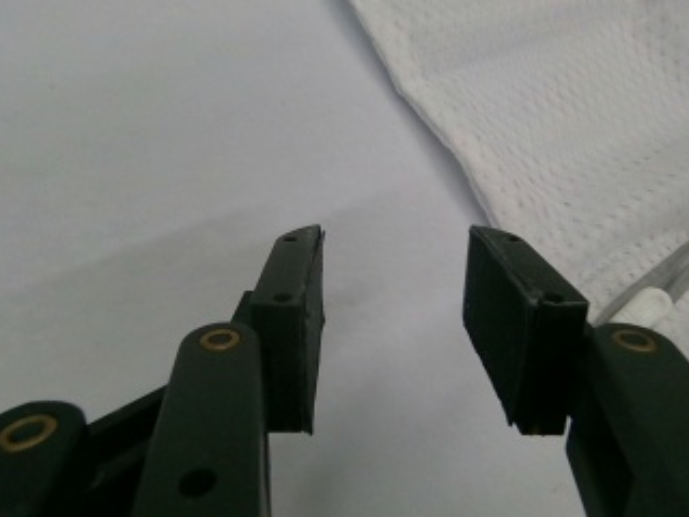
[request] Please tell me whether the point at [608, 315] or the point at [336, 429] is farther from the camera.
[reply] The point at [608, 315]
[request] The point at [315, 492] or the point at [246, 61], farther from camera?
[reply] The point at [246, 61]
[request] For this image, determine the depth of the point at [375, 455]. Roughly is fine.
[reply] 5 inches
